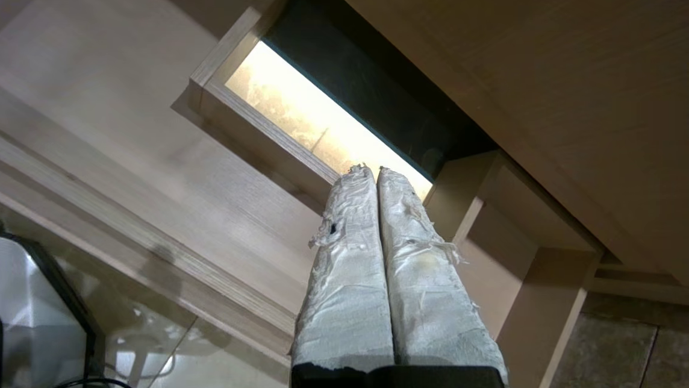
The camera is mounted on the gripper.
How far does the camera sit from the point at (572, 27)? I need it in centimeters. 31.4 cm.
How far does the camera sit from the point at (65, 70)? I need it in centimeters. 45.5 cm.
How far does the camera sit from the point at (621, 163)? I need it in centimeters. 41.3 cm.
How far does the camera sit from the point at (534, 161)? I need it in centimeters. 50.1 cm.
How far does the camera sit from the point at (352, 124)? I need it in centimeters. 63.1 cm.
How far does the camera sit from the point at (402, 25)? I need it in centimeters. 42.0 cm.
